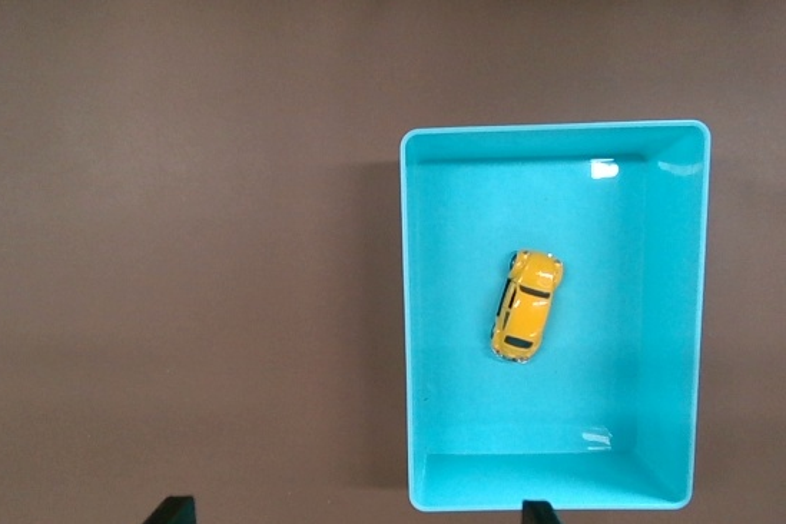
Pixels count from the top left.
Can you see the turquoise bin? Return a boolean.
true
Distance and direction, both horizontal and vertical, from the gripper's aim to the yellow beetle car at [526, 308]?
right: 131 millimeters, up: 22 millimeters
